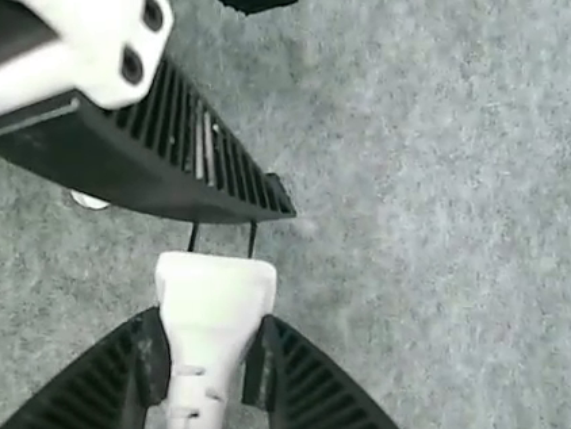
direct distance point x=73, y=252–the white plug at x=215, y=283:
9 cm.
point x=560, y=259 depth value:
29 cm.
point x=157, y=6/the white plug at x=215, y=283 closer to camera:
Point x=157, y=6.
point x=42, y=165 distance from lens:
10 cm.
